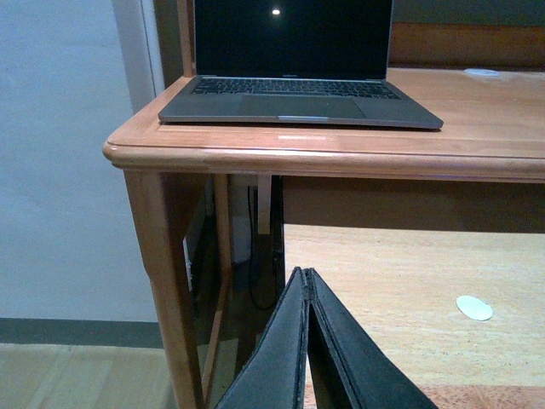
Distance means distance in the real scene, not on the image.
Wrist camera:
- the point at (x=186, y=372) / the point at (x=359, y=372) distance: 529 millimeters
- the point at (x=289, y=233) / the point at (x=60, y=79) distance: 491 millimeters
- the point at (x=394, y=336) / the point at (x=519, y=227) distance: 223 millimeters
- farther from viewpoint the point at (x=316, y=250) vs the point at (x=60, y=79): the point at (x=60, y=79)
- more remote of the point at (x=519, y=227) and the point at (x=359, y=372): the point at (x=519, y=227)
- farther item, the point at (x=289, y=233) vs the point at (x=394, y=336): the point at (x=289, y=233)
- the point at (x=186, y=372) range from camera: 520 millimeters
